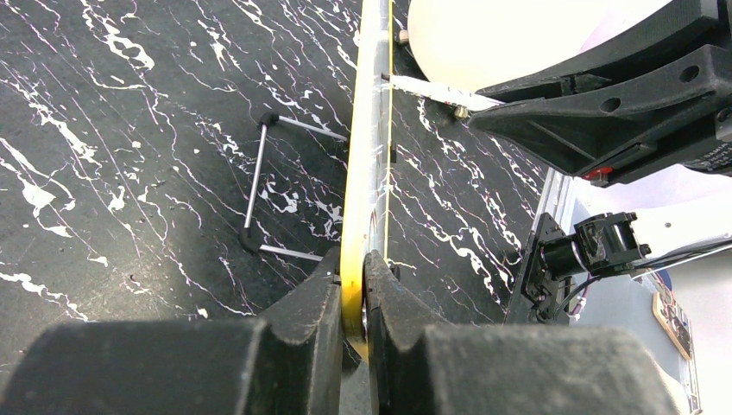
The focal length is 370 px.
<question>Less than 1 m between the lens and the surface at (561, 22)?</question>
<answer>Yes</answer>
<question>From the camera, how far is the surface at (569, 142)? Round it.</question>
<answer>Around 0.23 m</answer>
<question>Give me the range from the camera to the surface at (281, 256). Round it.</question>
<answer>Around 0.35 m</answer>
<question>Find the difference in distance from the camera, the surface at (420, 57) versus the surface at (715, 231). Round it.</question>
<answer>Around 0.14 m</answer>
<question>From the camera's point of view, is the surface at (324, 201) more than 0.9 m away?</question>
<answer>No</answer>
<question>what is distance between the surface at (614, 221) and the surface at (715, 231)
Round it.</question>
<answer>Around 0.10 m</answer>
